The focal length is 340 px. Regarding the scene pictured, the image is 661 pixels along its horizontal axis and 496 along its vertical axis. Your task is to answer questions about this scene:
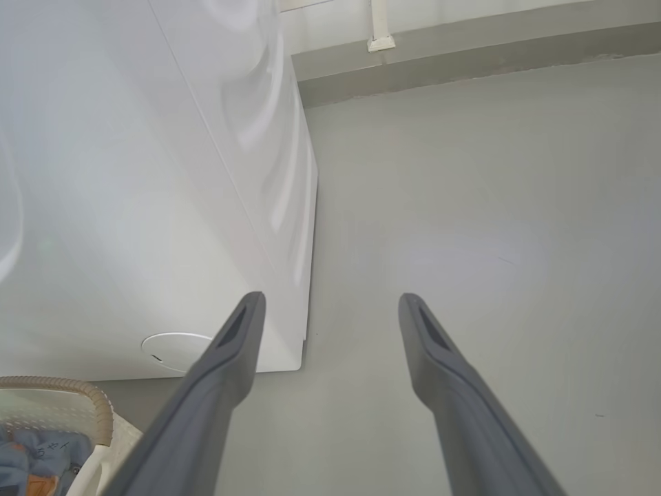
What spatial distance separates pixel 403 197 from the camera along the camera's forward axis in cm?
64.4

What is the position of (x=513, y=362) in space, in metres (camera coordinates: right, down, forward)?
(0.217, 0.135, 0.392)

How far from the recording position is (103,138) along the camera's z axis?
0.592 ft

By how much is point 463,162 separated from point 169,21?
0.591m

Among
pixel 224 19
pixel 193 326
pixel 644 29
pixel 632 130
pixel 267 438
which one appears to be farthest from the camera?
pixel 644 29

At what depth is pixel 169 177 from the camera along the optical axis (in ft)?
0.659

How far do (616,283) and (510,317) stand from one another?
0.146 m

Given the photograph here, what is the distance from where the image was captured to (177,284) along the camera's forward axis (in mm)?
278

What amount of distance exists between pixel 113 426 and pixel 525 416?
16.37 inches

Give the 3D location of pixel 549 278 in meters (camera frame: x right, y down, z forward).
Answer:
(0.299, 0.042, 0.460)

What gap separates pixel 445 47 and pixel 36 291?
0.995 meters

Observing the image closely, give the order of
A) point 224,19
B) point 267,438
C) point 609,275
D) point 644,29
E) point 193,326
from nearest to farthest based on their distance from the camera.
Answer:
point 224,19 → point 193,326 → point 267,438 → point 609,275 → point 644,29

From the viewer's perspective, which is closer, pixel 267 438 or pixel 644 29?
pixel 267 438

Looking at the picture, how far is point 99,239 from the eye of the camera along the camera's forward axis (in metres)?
0.238

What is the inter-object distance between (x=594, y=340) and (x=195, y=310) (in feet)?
1.468

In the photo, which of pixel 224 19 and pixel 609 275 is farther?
pixel 609 275

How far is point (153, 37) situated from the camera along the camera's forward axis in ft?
0.612

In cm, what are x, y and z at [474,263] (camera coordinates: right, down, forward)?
(21.4, 2.4, 50.5)

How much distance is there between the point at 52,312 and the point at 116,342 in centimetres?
7.3

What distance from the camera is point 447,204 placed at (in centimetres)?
60.4

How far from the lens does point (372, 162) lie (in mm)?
743

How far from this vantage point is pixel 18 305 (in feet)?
1.026
